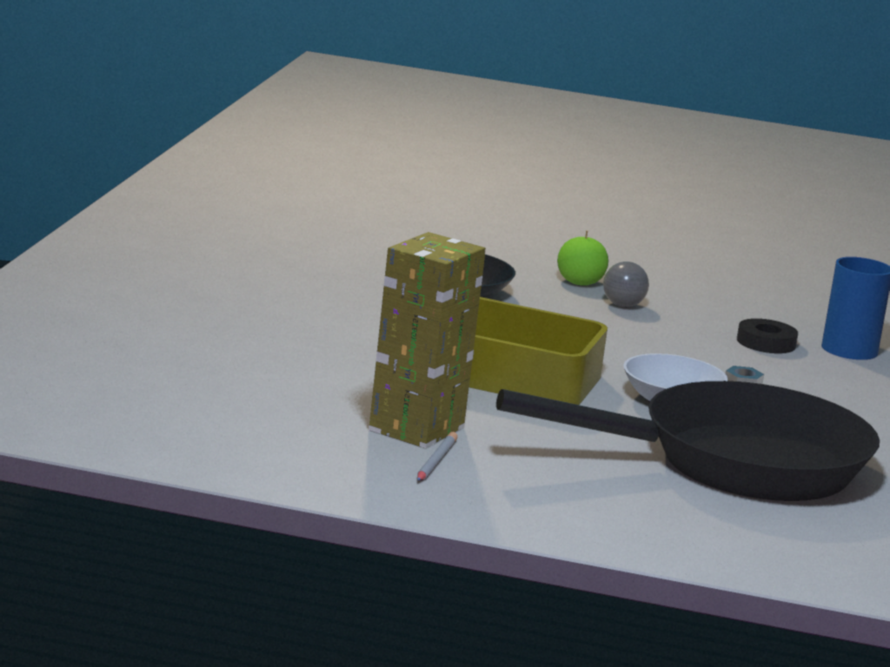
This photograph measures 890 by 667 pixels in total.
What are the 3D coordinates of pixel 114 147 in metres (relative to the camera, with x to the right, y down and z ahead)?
(-0.716, -0.404, 4.852)

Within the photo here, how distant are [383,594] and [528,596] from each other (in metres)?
0.238

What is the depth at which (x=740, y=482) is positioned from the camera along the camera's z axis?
2.229m

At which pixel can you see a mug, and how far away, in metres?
(856, 308), 2.658 metres

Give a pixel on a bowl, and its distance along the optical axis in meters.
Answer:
(667, 372), 2.517 meters

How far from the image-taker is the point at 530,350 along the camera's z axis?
241.2 cm

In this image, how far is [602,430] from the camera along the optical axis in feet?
7.442

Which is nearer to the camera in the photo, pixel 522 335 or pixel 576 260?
pixel 522 335

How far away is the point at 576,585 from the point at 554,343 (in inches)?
20.75

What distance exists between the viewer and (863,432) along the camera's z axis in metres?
2.344

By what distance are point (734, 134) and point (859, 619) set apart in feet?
5.863

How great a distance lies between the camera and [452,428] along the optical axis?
2.309 m

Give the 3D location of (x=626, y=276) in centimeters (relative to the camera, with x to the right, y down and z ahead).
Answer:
(22.2, -7.0, 274.0)

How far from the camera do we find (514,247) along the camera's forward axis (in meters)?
2.962

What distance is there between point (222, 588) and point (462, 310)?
1.393m

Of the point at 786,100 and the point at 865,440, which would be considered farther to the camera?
the point at 786,100

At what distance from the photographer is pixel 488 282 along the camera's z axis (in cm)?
277.6

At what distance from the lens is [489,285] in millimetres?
2688

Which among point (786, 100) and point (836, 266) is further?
point (786, 100)
